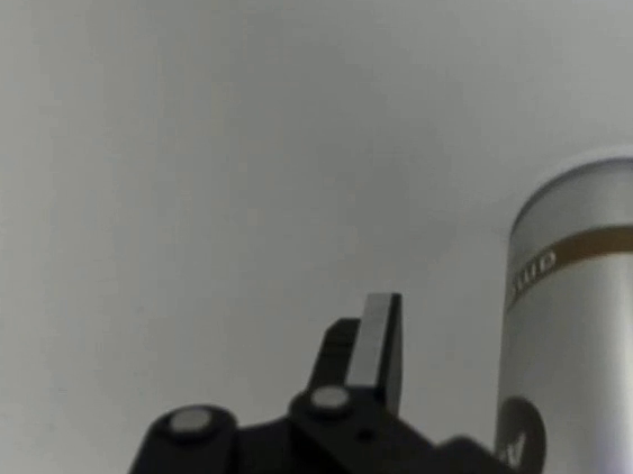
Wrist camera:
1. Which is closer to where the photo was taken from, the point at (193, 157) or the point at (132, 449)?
That would be the point at (193, 157).
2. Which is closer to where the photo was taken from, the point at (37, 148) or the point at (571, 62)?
That would be the point at (571, 62).
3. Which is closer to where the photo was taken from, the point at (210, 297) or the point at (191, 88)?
That would be the point at (191, 88).
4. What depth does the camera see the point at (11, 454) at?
About 16.4 in.
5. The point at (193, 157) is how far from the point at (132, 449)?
It's about 7.5 in.
